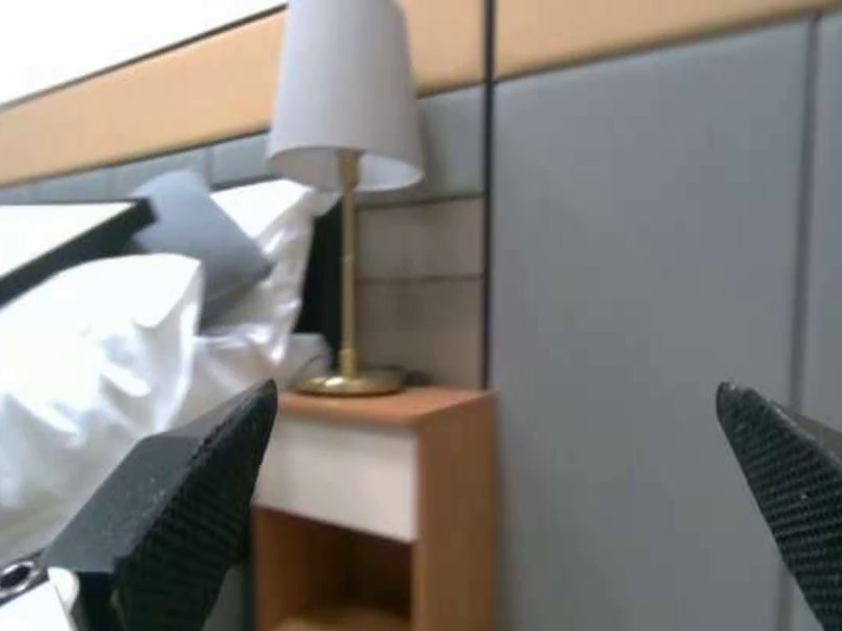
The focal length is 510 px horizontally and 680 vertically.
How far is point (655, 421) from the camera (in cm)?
91.6
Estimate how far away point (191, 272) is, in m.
0.756
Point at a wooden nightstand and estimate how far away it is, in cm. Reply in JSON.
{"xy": [376, 501], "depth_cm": 83.3}
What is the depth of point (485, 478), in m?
1.006
